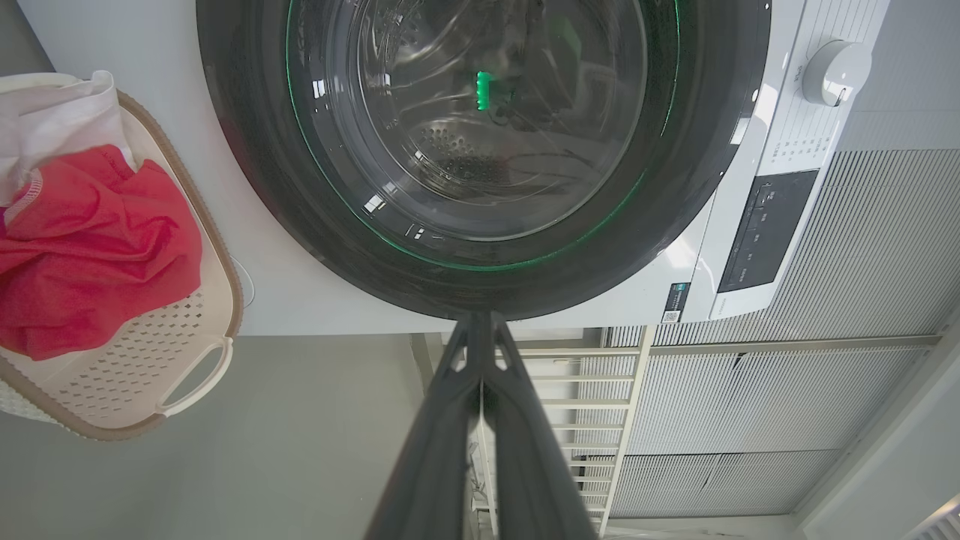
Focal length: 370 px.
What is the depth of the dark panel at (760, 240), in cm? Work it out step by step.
True size ≈ 15.6 cm
Endpoints: (741, 289), (787, 172)
Size in the image = √((787 - 741)² + (289 - 172)²) = 126 px
Depth = focal length × true size / size in the image = 370 × 15.6 / 126 = 45.8 cm
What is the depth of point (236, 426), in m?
0.635
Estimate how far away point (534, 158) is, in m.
0.393
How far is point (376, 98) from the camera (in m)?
0.388
